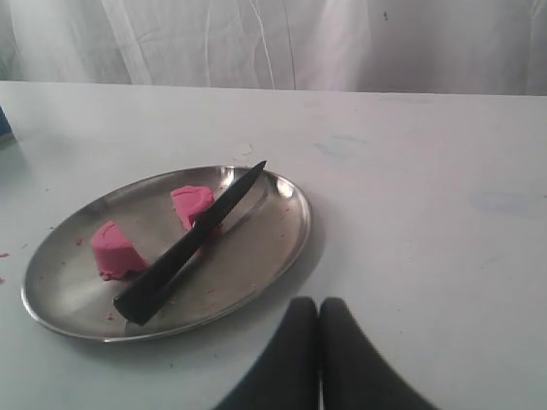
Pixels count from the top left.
Query: If the image were mirrored left to right before planning, on which side, right or left, would the pink dough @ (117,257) appear?
Result: right
Query: Mirror this picture across its vertical midline: is the pink dough now left or right of centre?
Result: right
